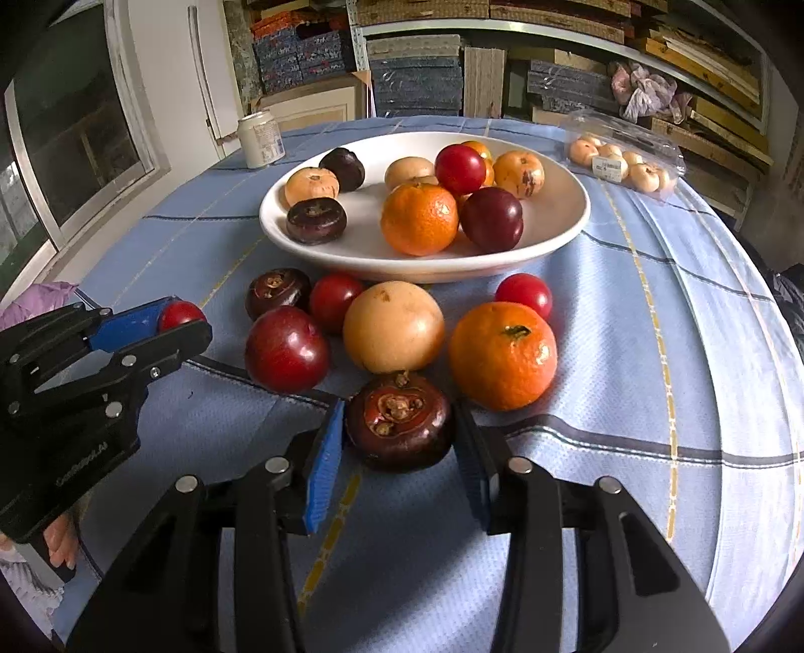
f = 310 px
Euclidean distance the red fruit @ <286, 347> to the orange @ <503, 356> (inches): 3
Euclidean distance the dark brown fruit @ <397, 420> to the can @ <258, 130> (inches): 18
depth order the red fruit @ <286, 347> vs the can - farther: can
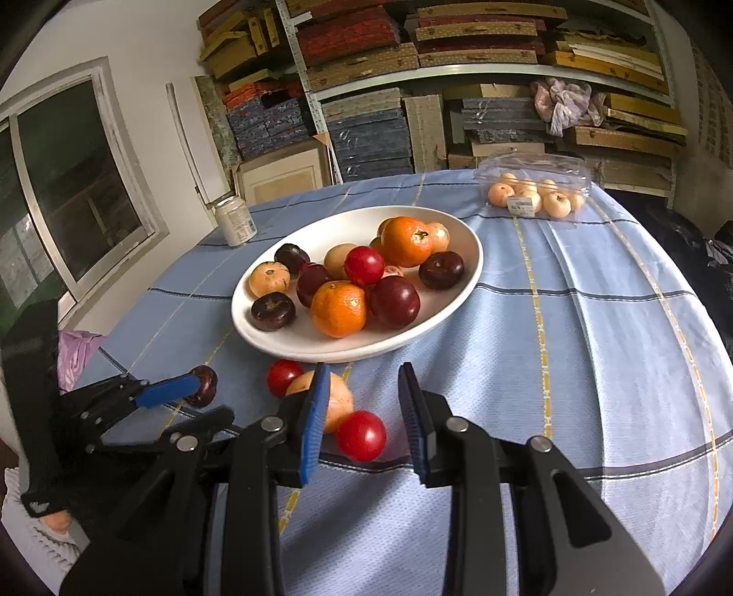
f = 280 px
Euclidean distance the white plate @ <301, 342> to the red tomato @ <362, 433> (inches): 5
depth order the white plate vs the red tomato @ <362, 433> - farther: white plate
